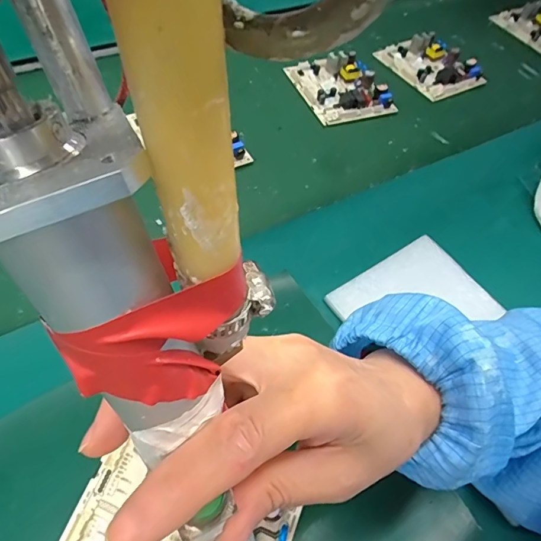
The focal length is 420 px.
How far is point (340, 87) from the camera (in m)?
0.60
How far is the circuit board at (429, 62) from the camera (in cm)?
67.8
